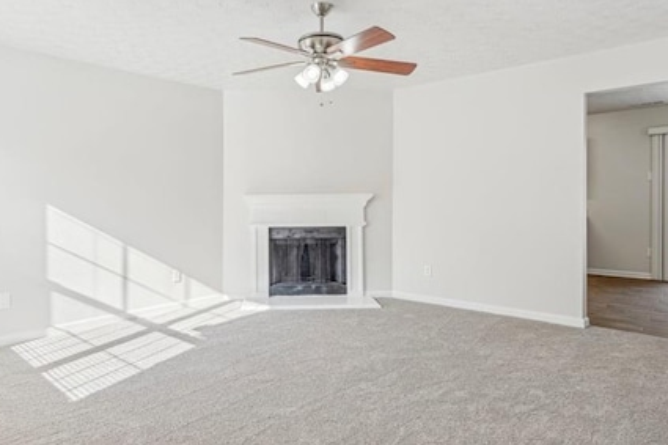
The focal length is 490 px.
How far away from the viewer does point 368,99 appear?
5737 millimetres

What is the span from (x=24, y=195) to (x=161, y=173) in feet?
4.32

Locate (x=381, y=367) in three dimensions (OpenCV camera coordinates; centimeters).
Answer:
(32, 99, 346)

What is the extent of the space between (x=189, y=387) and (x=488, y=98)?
394 cm

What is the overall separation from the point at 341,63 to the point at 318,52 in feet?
0.79

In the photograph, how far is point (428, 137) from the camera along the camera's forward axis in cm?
556

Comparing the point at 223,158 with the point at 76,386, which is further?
the point at 223,158

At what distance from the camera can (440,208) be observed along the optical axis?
5.49 m

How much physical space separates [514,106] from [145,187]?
3744mm

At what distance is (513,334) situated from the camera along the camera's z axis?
14.2 feet

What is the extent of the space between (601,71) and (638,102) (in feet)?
10.5

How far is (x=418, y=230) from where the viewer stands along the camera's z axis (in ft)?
18.6

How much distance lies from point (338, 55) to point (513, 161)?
2607 mm

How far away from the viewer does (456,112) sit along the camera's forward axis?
533 centimetres

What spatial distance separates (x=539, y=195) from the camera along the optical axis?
4832 millimetres

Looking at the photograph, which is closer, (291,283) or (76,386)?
(76,386)

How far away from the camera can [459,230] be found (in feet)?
17.6

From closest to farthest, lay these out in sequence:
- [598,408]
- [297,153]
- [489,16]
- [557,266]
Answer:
[598,408], [489,16], [557,266], [297,153]

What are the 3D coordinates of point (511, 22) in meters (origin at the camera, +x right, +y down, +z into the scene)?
(1.28, -1.45, 3.61)

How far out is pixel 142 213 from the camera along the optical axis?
478 centimetres

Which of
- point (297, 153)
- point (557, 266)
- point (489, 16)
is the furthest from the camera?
point (297, 153)

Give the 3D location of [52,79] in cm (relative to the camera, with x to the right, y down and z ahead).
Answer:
(-242, -123, 404)
